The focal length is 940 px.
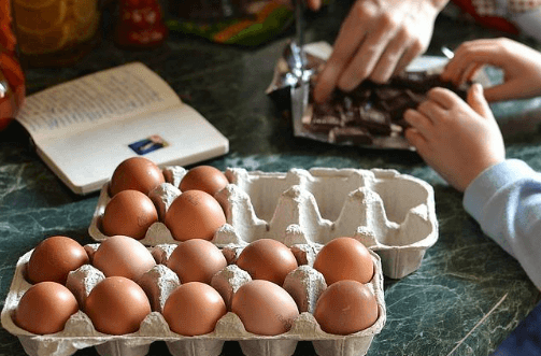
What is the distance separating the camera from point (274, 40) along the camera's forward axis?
5.78 ft

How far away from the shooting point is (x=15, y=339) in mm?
1037

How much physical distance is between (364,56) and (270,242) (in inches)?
19.7

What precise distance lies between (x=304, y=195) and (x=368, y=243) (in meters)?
0.11

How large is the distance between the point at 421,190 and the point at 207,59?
63 cm

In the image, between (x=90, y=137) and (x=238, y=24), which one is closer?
(x=90, y=137)

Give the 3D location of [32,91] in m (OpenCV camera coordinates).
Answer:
(-0.40, -0.14, 1.58)

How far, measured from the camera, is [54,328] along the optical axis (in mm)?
965

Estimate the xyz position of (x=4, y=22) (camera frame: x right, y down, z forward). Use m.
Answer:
(-0.41, -0.24, 1.45)

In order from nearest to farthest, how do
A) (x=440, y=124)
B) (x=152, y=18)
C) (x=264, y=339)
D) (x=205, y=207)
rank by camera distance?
(x=264, y=339), (x=205, y=207), (x=440, y=124), (x=152, y=18)

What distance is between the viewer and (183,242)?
3.50 ft

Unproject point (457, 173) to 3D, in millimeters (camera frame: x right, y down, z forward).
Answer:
(256, -6, 1276)

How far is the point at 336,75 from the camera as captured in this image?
1460 millimetres

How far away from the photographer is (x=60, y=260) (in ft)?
3.38

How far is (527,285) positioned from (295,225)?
29 centimetres

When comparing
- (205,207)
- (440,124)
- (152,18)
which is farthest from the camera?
(152,18)

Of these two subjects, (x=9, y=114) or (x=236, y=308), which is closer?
(x=236, y=308)

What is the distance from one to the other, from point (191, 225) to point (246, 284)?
0.55 ft

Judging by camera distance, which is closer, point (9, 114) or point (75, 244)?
point (75, 244)

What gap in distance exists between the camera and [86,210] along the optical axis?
128 cm

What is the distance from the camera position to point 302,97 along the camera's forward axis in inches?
58.0

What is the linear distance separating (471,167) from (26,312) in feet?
2.04

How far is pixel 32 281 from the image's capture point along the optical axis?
104 cm
